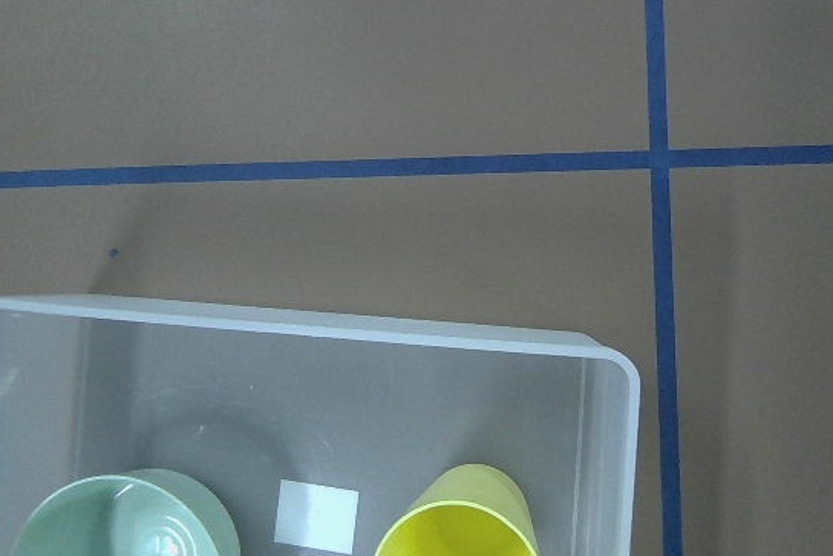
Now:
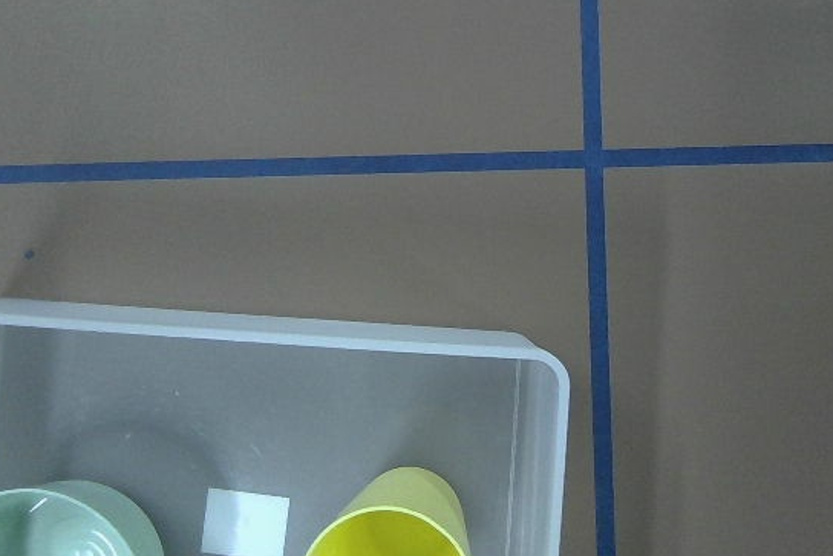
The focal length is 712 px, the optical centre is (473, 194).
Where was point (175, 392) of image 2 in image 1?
[250, 386]
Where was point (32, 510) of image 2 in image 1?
[117, 496]
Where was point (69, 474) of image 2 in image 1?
[150, 462]
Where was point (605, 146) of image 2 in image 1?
[671, 146]
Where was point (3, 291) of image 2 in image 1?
[90, 287]
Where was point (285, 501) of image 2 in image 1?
[355, 494]
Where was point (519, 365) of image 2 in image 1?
[587, 364]
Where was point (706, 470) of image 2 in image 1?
[776, 475]
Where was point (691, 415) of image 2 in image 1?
[760, 419]
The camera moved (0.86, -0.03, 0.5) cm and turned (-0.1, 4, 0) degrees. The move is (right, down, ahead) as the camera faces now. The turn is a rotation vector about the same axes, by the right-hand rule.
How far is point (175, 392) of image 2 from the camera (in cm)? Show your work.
Same point in image 1: (250, 386)
Lens distortion: small
Without the rotation = (250, 386) rotated by (0.1, -4, 0) degrees = (194, 389)
Disparity in x = 194 - 175 = 19 px
Pixels from centre = 194 - 473 = -279 px
Depth = (focal length * move right - pixels from centre * move ahead) / disparity = (712 * 0.86 - (-279) * 0.5) / 19 = (612.32 - (-139.5)) / 19 = 751.82 / 19 = 39.6 cm
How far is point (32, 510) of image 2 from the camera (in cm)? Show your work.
Same point in image 1: (117, 496)
Lens distortion: small
Without the rotation = (117, 496) rotated by (0.1, -4, 0) degrees = (53, 506)
Disparity in x = 53 - 32 = 21 px
Pixels from centre = 53 - 473 = -420 px
Depth = (focal length * move right - pixels from centre * move ahead) / disparity = (712 * 0.86 - (-420) * 0.5) / 21 = (612.32 - (-210)) / 21 = 822.32 / 21 = 39.2 cm
